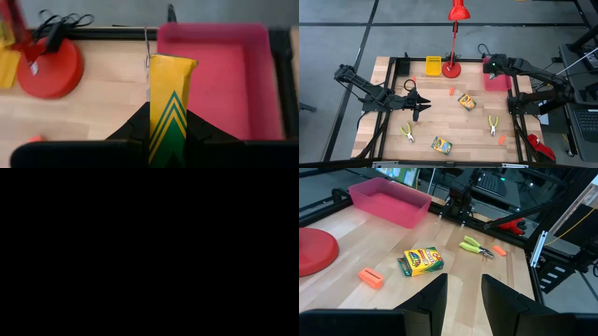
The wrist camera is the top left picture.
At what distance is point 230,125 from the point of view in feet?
0.95

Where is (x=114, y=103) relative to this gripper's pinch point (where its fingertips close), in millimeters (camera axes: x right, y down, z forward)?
(-84, 24, 214)

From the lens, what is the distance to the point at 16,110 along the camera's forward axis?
0.34 metres

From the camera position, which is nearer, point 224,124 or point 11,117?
point 224,124

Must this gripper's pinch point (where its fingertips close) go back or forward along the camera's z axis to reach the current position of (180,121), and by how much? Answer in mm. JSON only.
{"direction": "back", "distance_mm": 37}

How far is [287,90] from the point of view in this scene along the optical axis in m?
0.29

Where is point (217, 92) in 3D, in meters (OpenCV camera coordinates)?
(0.141, 0.018, 0.308)

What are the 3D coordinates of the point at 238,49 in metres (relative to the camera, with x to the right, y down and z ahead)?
(0.194, -0.073, 0.324)

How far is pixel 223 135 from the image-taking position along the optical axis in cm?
6.2

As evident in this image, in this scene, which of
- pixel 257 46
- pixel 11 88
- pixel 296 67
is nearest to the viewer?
pixel 257 46

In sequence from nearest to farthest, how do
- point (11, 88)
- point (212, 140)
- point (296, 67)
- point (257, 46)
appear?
point (212, 140) → point (257, 46) → point (296, 67) → point (11, 88)

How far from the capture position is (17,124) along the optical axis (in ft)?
1.08

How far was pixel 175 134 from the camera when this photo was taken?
0.235 ft

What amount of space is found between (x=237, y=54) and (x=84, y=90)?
345 millimetres

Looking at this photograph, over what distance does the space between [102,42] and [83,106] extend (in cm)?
15.6

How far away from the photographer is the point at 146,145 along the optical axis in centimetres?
6.7

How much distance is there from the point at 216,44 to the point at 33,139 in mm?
435

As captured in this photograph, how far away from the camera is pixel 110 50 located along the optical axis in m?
0.36

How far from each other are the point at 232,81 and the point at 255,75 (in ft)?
0.13

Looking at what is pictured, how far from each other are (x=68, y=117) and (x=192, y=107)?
0.859 ft

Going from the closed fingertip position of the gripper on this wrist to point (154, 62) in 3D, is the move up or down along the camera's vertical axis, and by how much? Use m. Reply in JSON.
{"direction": "up", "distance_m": 0.029}

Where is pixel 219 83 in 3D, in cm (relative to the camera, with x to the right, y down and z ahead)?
(14.7, 0.1, 31.2)

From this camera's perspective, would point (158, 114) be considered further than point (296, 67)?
No

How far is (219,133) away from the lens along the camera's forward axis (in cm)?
6.4

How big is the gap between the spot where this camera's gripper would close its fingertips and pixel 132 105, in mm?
216

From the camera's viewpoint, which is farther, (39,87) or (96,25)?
(96,25)

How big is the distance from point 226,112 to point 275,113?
76 millimetres
